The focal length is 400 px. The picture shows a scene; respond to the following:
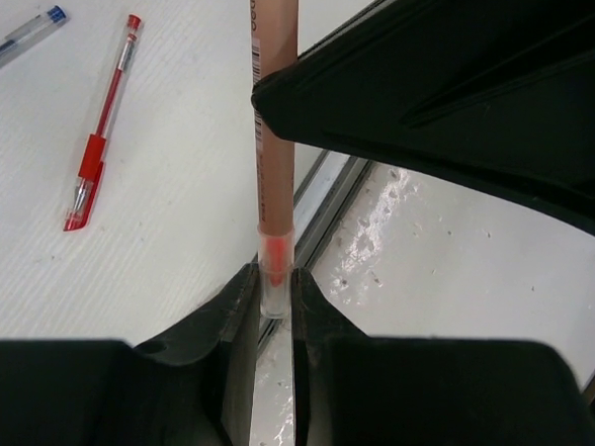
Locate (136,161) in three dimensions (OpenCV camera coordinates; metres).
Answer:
(-0.112, -0.043, 0.271)

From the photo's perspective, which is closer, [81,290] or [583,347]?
[81,290]

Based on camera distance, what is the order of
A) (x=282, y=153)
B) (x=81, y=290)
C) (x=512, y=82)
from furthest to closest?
(x=81, y=290), (x=282, y=153), (x=512, y=82)

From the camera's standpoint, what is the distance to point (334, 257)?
354 millimetres

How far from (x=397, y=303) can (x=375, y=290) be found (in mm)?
31

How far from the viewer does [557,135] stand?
0.260ft

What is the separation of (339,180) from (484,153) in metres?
0.274

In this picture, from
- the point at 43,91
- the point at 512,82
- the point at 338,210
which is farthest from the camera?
the point at 338,210

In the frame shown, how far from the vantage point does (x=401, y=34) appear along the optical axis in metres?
0.076

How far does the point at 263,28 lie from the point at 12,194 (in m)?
0.228

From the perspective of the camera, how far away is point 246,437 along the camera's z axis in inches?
4.24

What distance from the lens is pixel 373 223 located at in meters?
0.370

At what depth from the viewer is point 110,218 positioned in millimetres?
267

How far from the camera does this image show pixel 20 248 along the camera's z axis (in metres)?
0.245

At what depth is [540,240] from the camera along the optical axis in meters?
0.487

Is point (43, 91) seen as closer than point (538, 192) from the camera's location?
No

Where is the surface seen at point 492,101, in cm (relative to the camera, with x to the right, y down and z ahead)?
(3.9, -2.4, 7.9)

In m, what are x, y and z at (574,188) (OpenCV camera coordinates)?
(0.059, -0.007, 0.085)

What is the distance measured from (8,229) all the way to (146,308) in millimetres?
101

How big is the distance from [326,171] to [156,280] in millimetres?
169

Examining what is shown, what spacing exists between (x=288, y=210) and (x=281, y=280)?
0.092 feet

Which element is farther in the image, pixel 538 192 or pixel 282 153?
pixel 282 153

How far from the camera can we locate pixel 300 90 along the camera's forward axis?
9.0 centimetres
